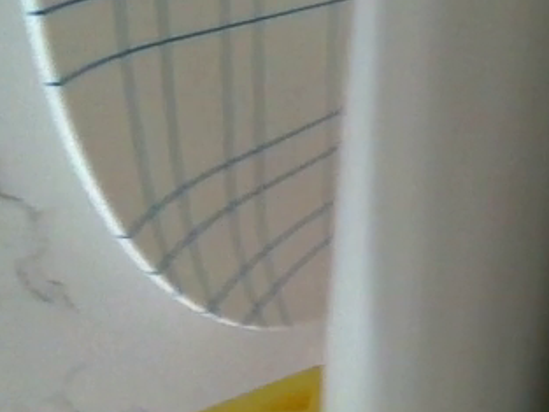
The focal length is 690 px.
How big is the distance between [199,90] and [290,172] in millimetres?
48

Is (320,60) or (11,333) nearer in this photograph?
(11,333)

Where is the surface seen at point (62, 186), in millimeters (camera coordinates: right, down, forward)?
(-44, -4, 149)

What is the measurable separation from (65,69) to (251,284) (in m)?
0.085

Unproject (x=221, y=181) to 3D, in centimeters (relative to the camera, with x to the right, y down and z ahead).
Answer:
(-1.2, -0.6, 16.7)

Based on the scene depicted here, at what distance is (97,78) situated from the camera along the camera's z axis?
12.8 centimetres

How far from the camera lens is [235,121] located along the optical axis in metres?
0.163

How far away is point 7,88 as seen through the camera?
133 millimetres

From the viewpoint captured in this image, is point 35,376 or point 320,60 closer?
point 35,376

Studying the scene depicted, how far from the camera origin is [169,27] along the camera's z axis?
138 mm

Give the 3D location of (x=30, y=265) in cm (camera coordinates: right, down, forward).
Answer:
(-5.0, 1.2, 14.8)

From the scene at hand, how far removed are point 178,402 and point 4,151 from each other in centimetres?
9.6

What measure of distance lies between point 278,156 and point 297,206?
2.1 centimetres

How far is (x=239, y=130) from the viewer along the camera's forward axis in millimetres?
166

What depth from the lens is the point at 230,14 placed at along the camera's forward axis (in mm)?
152

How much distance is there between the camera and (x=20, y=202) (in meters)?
0.142

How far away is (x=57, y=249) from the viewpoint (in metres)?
0.152

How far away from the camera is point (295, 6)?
17.0 cm

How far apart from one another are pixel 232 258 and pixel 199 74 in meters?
0.052

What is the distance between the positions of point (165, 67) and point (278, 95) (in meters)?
0.041
